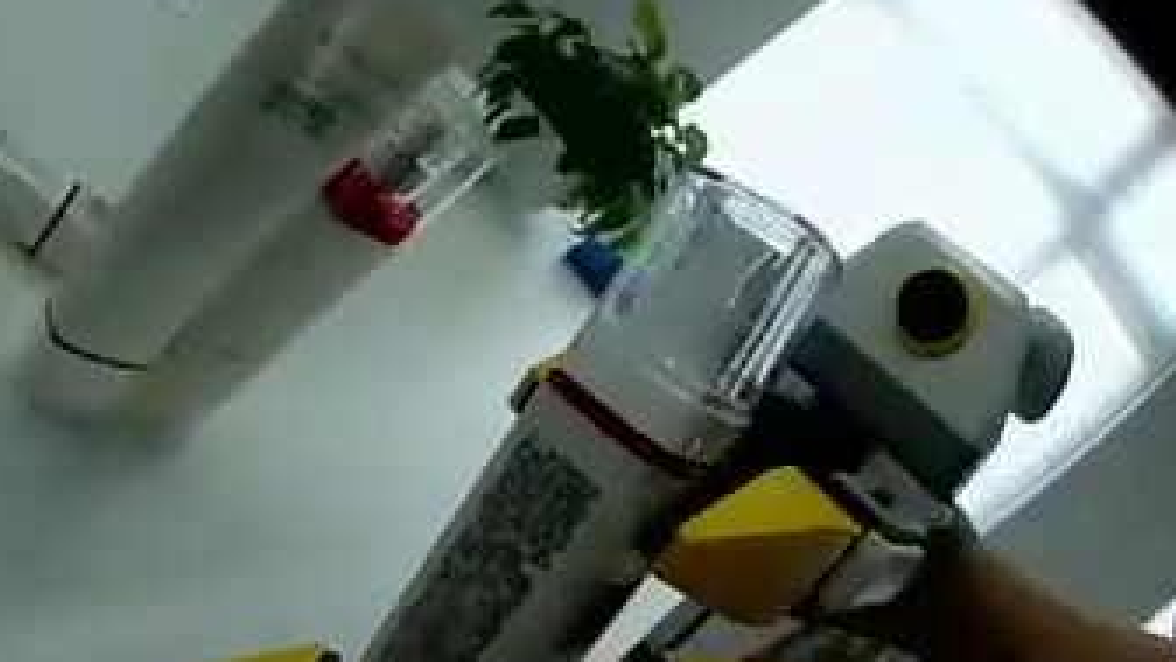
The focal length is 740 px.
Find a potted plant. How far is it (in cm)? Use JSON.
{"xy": [579, 96], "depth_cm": 97.4}
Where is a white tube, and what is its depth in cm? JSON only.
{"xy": [348, 47], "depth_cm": 17.6}
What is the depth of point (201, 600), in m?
0.231
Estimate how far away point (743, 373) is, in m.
0.105
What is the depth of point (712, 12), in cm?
250.9
